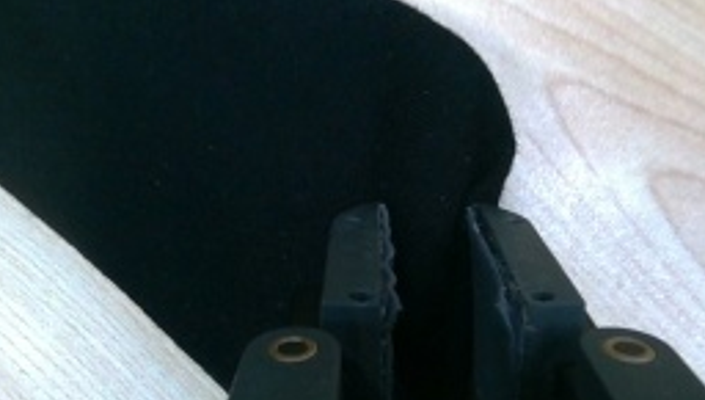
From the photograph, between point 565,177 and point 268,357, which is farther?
point 565,177

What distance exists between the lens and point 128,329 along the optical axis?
0.130 meters

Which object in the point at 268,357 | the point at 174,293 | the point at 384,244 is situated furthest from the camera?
the point at 174,293

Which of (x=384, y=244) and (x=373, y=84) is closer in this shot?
(x=384, y=244)

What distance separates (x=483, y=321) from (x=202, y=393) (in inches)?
2.53

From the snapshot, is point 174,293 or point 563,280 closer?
point 563,280

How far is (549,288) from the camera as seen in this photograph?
2.94 inches

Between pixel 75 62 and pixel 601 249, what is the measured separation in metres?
0.117

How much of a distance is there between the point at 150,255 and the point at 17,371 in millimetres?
45

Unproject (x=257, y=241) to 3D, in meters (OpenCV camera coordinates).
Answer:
(-0.018, 0.008, 0.117)

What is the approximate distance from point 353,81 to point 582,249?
0.190 feet

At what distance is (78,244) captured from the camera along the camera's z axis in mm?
126

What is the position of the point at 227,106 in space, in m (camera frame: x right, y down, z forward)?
(-0.025, -0.019, 0.123)

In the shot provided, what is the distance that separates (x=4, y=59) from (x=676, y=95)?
14.3cm

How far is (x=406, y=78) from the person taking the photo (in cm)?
11.4

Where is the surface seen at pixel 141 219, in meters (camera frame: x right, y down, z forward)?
(-0.042, 0.004, 0.120)

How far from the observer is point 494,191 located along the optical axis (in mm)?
109

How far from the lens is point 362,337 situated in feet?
0.242

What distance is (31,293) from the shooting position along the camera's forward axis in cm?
13.4

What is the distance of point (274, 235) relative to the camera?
11.6 centimetres

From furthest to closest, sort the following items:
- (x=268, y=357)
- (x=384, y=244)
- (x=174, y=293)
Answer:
(x=174, y=293) → (x=384, y=244) → (x=268, y=357)

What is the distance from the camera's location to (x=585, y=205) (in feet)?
0.402

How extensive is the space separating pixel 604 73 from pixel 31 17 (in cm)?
12.3
